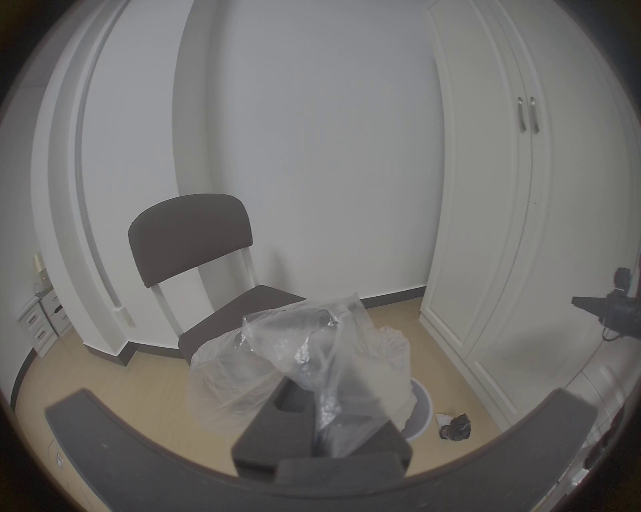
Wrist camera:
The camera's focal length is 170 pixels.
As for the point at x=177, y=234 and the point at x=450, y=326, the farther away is the point at x=450, y=326.
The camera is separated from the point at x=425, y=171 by 811 millimeters.
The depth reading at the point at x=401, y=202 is 866 millimeters.
